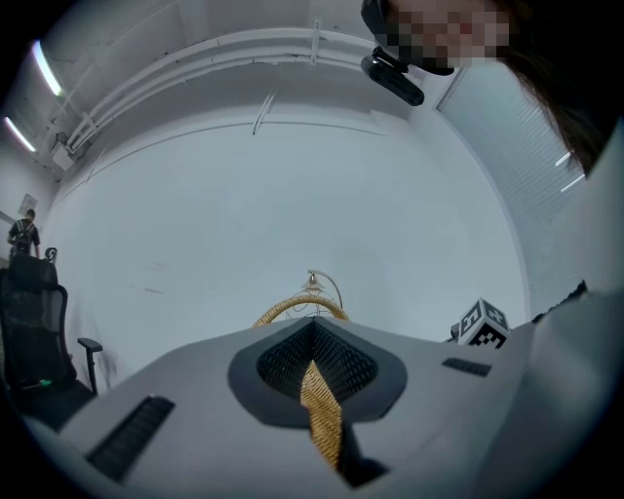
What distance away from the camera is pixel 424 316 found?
49.7 centimetres

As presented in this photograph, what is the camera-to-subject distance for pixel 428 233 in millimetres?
624

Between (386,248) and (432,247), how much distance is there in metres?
0.280

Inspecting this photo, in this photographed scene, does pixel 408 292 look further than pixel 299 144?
No

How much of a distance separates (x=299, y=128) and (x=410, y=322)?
119.5 cm

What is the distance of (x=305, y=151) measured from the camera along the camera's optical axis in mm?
710

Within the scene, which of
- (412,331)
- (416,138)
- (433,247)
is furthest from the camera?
(416,138)

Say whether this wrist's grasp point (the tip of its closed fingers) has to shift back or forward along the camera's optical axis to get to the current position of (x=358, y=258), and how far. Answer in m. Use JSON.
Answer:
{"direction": "forward", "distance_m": 0.440}

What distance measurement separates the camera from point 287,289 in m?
0.491

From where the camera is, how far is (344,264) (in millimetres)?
538

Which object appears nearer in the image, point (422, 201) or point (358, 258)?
point (358, 258)

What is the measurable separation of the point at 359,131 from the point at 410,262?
920 mm

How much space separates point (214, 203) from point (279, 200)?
292mm

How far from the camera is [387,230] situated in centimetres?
60.3

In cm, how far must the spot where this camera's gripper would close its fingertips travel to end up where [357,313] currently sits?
44.7

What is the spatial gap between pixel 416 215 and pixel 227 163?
1.012m

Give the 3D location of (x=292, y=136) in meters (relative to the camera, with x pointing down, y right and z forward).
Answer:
(-0.653, -0.106, 0.746)

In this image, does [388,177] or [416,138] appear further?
[416,138]

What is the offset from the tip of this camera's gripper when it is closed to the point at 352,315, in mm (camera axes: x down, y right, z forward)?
(187, 138, 374)

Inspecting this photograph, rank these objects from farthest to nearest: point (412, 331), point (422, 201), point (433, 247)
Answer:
point (422, 201) → point (433, 247) → point (412, 331)

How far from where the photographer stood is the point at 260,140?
2.349 feet

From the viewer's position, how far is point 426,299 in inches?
20.43

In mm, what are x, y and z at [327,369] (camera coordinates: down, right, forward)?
(78, 10, 78)

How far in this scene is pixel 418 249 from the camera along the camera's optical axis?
58.9 centimetres

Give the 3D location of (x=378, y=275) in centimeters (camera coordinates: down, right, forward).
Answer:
(10.8, 26.3, 53.6)

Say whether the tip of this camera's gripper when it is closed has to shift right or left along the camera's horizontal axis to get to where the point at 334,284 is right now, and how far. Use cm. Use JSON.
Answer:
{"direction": "right", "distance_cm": 7.7}

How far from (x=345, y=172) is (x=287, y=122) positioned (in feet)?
1.882
